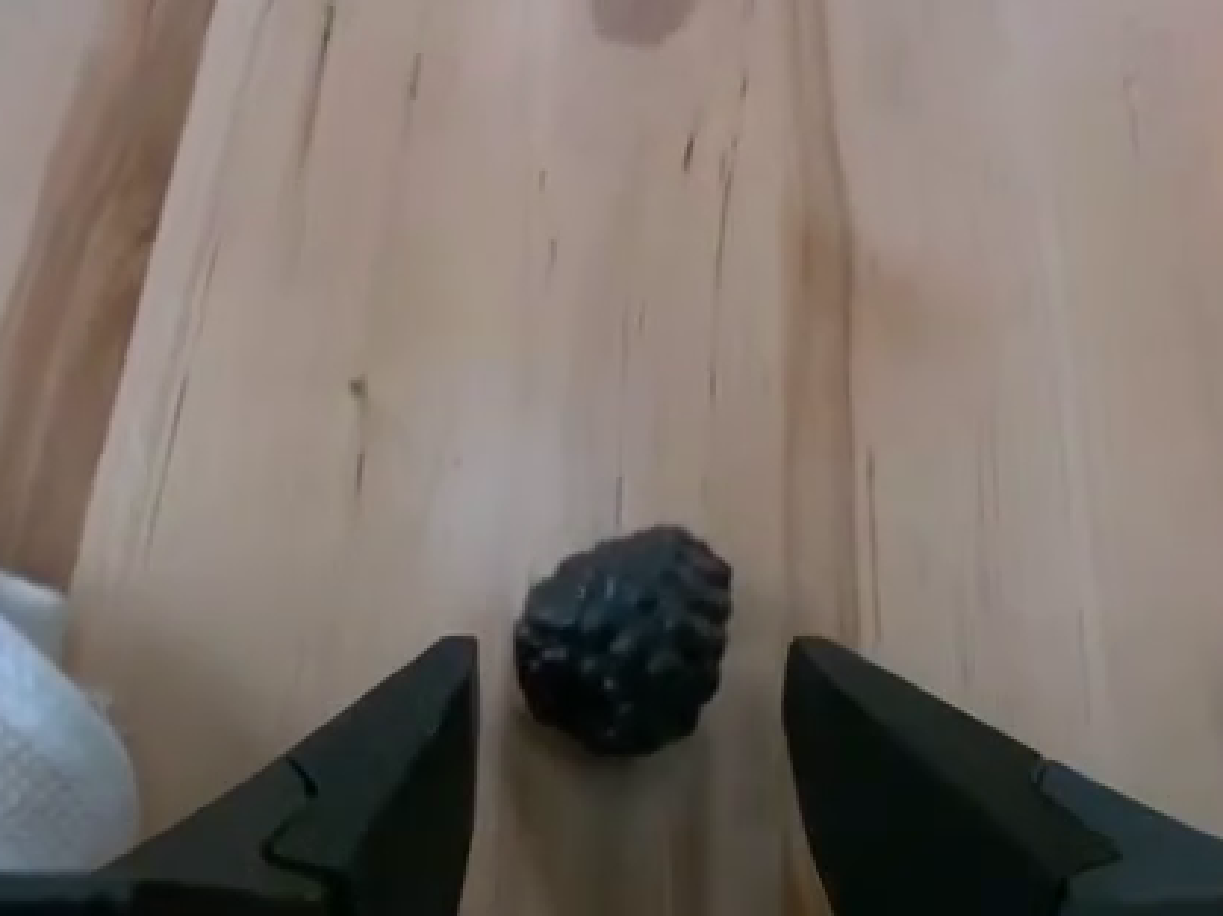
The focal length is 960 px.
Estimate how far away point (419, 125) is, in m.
0.14
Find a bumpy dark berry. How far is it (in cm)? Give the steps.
Position in the image: (626, 640)
Endpoints: (621, 537), (621, 755)
Size in pixels = 755 - 537 = 218 px
Actual size: about 2.5 cm
Distance from the camera = focal length * actual size / size in pixels = 960 * 2.5 / 218 = 11.0 cm
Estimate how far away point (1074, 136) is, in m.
0.16
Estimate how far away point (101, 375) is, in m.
0.12
